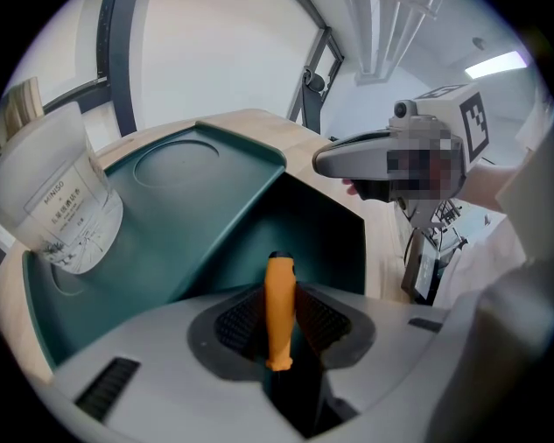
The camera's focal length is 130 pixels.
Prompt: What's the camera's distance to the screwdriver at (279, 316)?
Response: 0.102m.

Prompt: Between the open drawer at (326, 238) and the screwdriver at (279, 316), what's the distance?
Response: 0.115m.

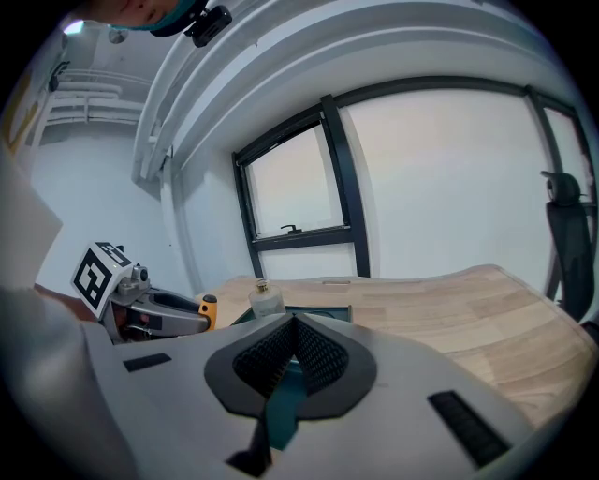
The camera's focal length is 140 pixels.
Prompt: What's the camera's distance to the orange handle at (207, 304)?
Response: 0.162m.

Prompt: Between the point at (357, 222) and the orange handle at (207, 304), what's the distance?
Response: 0.735m.

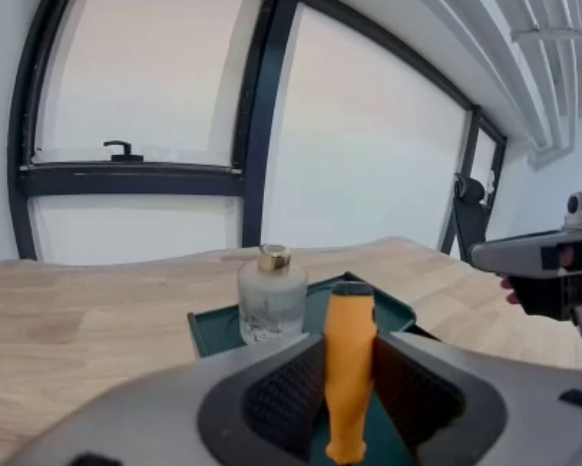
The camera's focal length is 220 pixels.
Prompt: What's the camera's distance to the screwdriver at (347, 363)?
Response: 0.098m.

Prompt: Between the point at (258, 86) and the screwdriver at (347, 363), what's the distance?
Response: 0.815m.

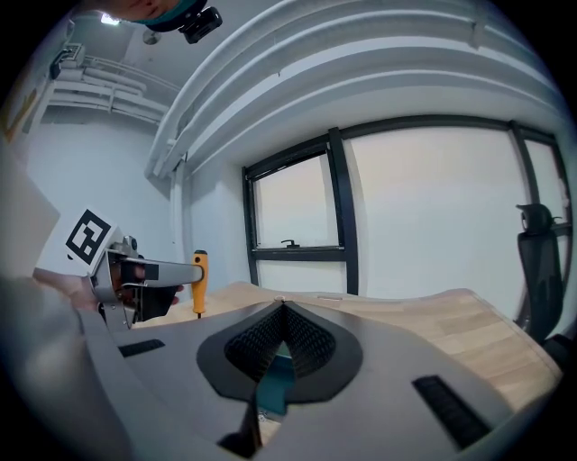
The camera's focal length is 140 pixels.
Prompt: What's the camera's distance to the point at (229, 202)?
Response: 1.084m.

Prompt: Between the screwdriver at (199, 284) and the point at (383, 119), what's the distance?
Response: 1.217m.

